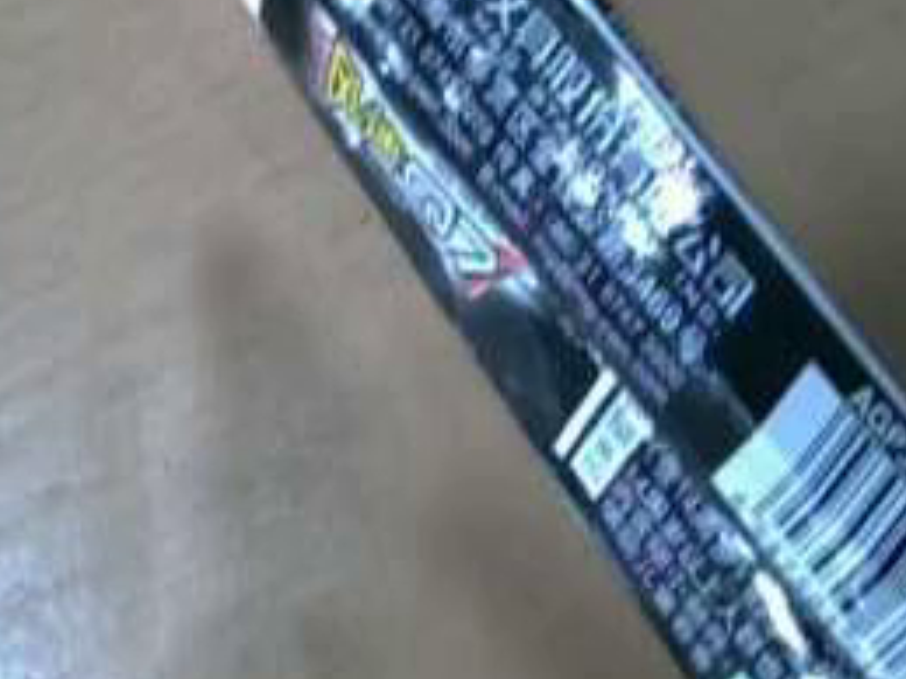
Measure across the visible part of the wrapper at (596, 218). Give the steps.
Physical size ≈ 3.9 cm
Edge pixels: (452, 320), (701, 145)
Size in pixels = √((701 − 452)² + (320 − 145)²) = 304 px
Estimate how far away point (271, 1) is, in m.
0.154
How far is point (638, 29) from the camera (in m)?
0.174
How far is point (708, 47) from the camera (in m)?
0.173
